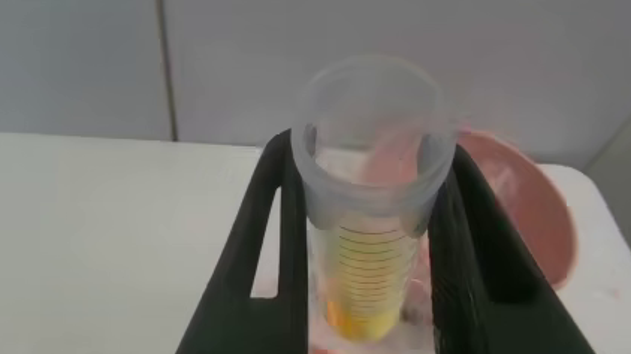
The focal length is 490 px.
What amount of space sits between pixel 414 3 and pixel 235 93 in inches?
5.86

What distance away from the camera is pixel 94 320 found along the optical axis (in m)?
0.312

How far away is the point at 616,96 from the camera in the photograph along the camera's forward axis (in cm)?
40.0

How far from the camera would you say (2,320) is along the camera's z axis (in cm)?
30.4

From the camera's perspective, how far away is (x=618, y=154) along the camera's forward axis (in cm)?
46.0

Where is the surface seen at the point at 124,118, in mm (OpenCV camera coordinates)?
(-152, -47, 389)

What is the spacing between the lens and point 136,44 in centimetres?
33.7

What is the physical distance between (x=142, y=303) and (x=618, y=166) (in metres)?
0.452

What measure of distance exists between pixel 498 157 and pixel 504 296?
298mm

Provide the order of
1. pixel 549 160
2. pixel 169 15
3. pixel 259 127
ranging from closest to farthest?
pixel 169 15 < pixel 259 127 < pixel 549 160

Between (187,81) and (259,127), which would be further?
(259,127)

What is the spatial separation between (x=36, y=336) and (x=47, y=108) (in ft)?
0.568

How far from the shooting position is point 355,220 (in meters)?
0.106

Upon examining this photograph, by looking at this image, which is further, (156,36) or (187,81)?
(187,81)

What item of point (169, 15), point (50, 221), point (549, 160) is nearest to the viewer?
point (169, 15)

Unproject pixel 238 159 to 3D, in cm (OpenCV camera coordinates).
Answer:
(-6.5, -1.5, 41.1)

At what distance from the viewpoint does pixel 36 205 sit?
35.7 centimetres

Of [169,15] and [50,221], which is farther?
[50,221]

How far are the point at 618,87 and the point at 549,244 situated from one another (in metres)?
0.167

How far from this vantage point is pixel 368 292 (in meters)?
0.132

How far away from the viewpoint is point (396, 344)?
1.078ft

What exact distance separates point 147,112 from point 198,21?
9.8 centimetres

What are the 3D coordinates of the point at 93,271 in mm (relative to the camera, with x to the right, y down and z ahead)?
(-151, 64, 332)
